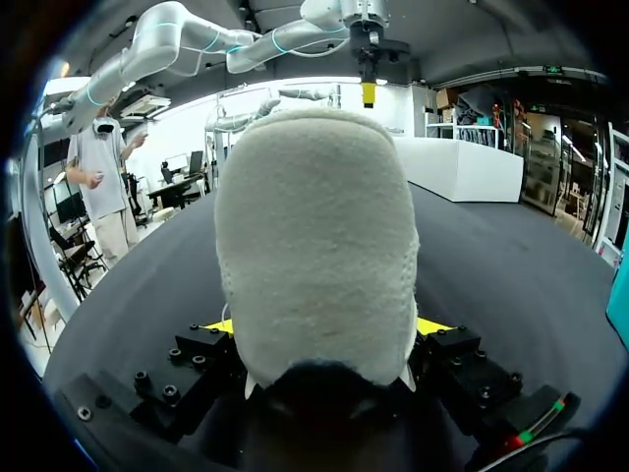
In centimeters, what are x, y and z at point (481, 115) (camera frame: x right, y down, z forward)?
(242.7, -202.2, 215.6)

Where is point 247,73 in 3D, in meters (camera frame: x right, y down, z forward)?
(-1.816, -3.733, 3.155)

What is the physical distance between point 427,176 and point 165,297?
586 millimetres

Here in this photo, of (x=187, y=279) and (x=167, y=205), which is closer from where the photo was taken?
(x=187, y=279)

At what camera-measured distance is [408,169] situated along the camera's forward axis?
1.902 ft

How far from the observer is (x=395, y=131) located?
359.1cm

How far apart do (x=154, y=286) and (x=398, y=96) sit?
538.4 cm

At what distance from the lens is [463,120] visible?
8.723 feet

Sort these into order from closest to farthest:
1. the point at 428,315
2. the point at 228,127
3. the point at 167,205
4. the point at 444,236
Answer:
1. the point at 428,315
2. the point at 444,236
3. the point at 228,127
4. the point at 167,205

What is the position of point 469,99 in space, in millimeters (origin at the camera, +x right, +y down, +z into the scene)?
(2289, -2324, 2178)

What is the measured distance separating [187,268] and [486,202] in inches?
24.45

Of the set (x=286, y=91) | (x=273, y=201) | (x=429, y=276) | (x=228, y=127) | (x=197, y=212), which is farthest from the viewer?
(x=228, y=127)

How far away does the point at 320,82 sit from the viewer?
367.2 centimetres

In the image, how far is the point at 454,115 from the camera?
2826 mm

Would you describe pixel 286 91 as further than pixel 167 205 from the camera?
No

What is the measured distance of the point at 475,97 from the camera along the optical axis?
80.76 inches

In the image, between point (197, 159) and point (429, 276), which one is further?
point (197, 159)

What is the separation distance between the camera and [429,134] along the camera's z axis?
12.984ft

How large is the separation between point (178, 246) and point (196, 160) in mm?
2005

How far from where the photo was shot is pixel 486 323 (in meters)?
0.12

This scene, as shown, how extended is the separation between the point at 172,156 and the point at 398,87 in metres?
5.75

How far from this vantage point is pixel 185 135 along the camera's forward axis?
3.58 metres
